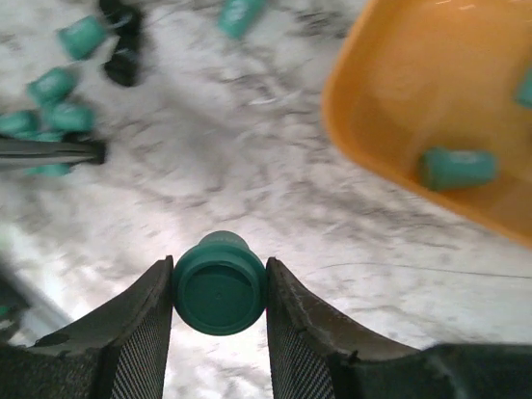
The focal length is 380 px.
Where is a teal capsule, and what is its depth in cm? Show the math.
Location: (81, 39)
Edge pixels: (64, 48), (104, 28)
Size in pixels = √((104 − 64)² + (48 − 28)²) = 45 px
Actual size ≈ 4.6 cm
Distance = focal length × actual size ÷ size in pixels = 380 × 4.6 ÷ 45 = 38.8 cm
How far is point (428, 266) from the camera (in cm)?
29.6
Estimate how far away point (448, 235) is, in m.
0.291
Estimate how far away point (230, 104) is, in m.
0.353
